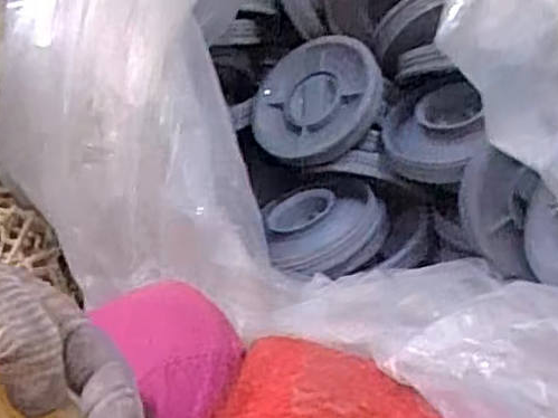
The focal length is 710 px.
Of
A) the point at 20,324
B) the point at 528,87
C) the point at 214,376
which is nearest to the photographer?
the point at 20,324

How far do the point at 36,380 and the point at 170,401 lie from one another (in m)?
0.165

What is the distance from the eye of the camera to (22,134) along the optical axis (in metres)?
0.804

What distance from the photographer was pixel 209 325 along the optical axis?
0.458m

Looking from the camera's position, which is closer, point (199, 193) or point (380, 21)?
point (199, 193)

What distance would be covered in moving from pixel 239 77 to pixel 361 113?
14.1 cm

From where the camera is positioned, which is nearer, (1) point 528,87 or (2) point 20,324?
(2) point 20,324

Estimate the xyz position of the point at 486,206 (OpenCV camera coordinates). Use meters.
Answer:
(0.172, -0.002, 0.587)

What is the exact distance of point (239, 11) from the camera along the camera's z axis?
66.8 centimetres

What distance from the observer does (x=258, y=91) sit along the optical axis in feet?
2.356

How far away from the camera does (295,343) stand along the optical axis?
0.485 meters

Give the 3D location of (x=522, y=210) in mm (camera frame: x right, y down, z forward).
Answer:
(197, 1, 576)

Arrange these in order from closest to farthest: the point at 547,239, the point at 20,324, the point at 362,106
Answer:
the point at 20,324 < the point at 547,239 < the point at 362,106

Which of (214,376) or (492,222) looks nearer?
(214,376)

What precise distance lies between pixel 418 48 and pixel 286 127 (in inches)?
5.76

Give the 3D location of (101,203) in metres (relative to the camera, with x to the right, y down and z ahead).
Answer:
(-0.135, -0.004, 0.543)

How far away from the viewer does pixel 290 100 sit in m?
0.709

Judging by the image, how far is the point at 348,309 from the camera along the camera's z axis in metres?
0.502

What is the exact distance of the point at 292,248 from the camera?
0.648 m

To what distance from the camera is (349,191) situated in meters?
0.684

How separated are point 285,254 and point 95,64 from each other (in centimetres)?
23.5

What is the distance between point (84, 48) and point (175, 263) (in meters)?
0.205
